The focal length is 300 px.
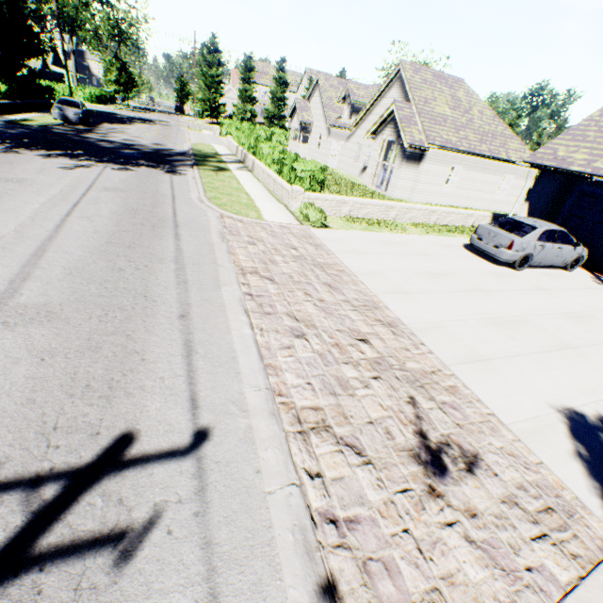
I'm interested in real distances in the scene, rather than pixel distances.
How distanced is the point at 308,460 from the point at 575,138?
55.9ft

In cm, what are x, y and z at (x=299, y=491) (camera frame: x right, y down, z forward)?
(-2, 195, 310)

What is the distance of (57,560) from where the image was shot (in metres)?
2.37

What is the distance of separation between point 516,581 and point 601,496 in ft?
6.45

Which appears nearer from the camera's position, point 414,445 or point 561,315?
point 414,445

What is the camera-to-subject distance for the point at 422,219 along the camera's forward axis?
14805 mm

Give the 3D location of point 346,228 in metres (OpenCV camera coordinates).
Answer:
(1.76, -2.88, 11.88)

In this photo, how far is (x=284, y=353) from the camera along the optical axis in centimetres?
487

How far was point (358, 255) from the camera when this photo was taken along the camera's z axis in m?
9.43

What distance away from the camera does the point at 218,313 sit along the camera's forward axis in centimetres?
554

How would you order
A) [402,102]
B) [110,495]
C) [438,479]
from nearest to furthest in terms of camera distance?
1. [110,495]
2. [438,479]
3. [402,102]

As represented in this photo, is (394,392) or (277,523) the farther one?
(394,392)

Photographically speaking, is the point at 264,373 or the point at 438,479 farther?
the point at 264,373

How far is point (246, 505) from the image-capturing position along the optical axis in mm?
2910

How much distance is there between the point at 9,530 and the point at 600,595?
16.9ft

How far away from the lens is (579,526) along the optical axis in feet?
10.9

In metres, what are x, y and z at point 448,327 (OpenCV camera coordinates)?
(3.19, 0.56, 6.57)

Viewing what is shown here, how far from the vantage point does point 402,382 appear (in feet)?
15.6

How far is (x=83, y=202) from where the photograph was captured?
9281 mm

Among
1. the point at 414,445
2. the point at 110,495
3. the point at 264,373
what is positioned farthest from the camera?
the point at 264,373

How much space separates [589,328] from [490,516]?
7.29 metres

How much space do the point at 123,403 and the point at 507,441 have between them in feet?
16.6

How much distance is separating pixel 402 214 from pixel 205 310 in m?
11.7
